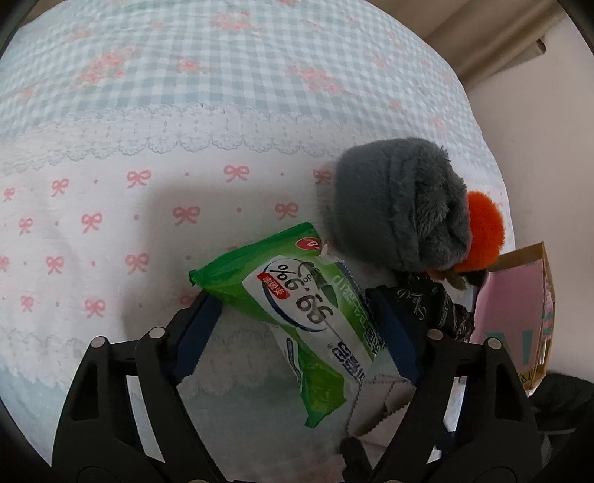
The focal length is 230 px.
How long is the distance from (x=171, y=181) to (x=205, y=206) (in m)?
0.027

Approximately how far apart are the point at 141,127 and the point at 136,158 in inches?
0.95

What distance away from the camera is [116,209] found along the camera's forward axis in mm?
103

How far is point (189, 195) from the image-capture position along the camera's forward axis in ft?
0.407

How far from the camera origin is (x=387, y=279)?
166 mm

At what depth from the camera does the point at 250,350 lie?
0.382ft

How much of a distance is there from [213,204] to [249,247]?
1.55 inches

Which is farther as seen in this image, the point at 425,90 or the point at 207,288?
the point at 425,90

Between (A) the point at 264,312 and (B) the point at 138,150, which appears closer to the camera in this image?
(A) the point at 264,312

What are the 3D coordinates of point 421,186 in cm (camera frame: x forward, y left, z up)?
(10.6, -6.5, 2.3)

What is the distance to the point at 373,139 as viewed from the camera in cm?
20.2

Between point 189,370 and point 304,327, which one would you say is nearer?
point 189,370

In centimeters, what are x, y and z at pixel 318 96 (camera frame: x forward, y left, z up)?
(18.7, -2.0, 12.3)

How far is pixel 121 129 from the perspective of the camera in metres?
0.110

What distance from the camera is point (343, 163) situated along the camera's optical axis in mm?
141

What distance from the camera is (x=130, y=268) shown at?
10.0 centimetres

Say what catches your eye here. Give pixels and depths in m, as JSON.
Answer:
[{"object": "green wet-wipe pack", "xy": [307, 301], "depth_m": 0.092}, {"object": "checked bedspread", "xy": [185, 93], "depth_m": 0.135}]
